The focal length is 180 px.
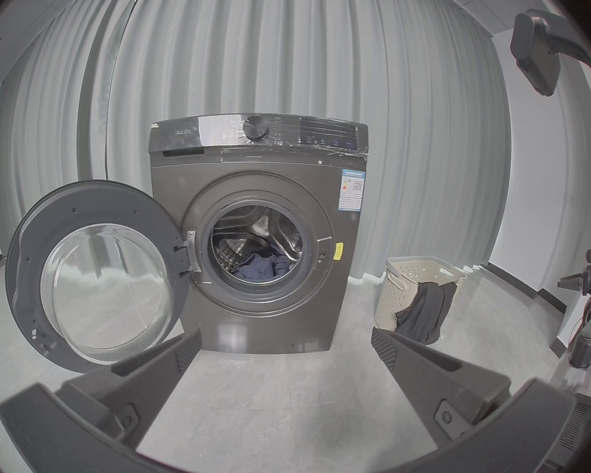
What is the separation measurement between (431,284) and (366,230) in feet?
2.001

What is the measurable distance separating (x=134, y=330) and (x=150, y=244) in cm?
22.1

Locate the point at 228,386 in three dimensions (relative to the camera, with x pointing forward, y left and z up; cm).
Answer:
(50.2, 23.5, -54.2)

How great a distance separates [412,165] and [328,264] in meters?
1.077

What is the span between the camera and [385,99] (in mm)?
869

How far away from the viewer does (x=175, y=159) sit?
390 millimetres

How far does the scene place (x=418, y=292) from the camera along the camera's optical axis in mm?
602

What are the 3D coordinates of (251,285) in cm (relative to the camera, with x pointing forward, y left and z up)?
(60.7, 15.3, -17.3)

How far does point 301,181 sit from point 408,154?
3.314ft

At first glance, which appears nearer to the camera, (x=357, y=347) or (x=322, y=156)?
(x=322, y=156)

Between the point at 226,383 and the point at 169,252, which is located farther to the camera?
the point at 226,383

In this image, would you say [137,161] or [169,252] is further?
[137,161]

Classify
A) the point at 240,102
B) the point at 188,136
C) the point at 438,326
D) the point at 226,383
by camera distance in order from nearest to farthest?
the point at 188,136, the point at 226,383, the point at 438,326, the point at 240,102

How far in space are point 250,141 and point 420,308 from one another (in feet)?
2.601

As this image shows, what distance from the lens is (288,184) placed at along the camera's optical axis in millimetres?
457

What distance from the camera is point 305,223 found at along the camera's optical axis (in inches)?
19.75

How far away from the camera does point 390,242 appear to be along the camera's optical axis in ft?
3.916

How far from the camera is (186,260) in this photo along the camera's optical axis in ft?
1.467

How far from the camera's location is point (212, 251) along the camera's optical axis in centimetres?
53.9

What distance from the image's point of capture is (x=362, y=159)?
451mm

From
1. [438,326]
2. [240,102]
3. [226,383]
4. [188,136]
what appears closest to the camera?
[188,136]

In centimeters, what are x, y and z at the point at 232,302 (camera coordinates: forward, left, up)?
(55.2, 20.4, -21.7)

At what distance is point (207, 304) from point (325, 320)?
0.418 meters
